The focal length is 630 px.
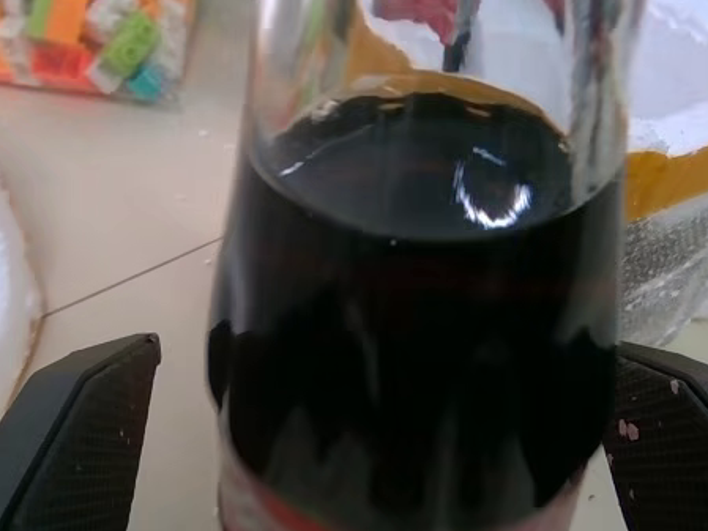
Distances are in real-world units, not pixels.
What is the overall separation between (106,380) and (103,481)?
1.2 cm

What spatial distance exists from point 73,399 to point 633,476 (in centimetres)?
7.3

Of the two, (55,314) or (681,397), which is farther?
(55,314)

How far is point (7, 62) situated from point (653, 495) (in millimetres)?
356

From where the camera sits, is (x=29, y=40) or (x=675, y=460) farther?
(x=29, y=40)

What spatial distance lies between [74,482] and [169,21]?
11.85 inches

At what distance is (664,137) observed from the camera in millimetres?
127

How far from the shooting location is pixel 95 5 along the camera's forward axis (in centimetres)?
30.9

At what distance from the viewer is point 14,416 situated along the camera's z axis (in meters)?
0.065

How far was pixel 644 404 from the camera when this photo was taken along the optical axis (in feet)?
0.273

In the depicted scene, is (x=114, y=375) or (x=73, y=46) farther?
(x=73, y=46)

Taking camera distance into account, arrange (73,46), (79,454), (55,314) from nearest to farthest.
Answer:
1. (79,454)
2. (55,314)
3. (73,46)

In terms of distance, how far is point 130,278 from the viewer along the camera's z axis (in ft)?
0.772

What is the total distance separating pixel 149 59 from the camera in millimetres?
316

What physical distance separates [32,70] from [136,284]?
6.58 inches

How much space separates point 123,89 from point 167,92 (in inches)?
0.91

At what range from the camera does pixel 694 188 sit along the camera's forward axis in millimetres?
135

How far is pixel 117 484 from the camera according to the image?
78 millimetres

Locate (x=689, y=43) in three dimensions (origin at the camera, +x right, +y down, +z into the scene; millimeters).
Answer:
(84, -56, 166)

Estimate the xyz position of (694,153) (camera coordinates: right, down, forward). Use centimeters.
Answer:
(6.6, -2.2, 12.7)

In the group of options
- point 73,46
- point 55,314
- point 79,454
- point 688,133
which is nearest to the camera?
point 79,454

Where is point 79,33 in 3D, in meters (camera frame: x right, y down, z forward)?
(-0.139, -0.117, 0.313)

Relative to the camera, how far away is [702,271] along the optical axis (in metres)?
0.184
